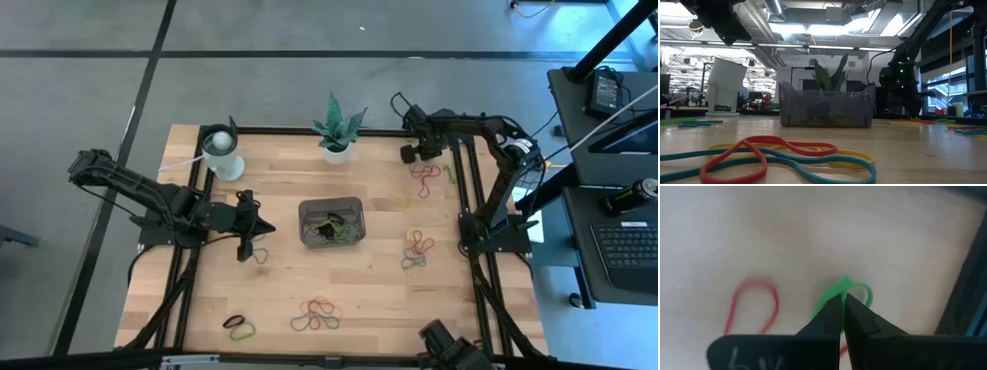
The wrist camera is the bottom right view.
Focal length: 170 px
(1) What's the range from the camera to the spot at [767, 302] (m)? Answer in a sentence.
Solution: That's 0.098 meters.
(2) If I'm looking through this camera, how far away is the spot at [957, 321] (m)? Answer in a sentence.
Solution: I'd estimate 0.130 meters.
(3) Tell me the distance from the camera to the spot at [830, 253]. Answer in m. Answer in a sentence.
Solution: It's about 0.098 meters away.
(4) I need to know: is the spot at [948, 327] over 0.08 meters from the camera? (Y/N)
Solution: Y
(5) When you look at this photo, can you tell me which of the two, the spot at [881, 322] or the spot at [695, 344], is positioned farther away from the camera that took it? Answer in a sentence.
Solution: The more distant is the spot at [695, 344].
(6) how far away is the spot at [686, 358] from the camera in this shot
Answer in m. Tell me briefly.
Solution: Close to 0.097 meters.
(7) The spot at [767, 302] from the spot at [695, 344], distance (m)? Tell me briefly.
Solution: About 0.048 meters.
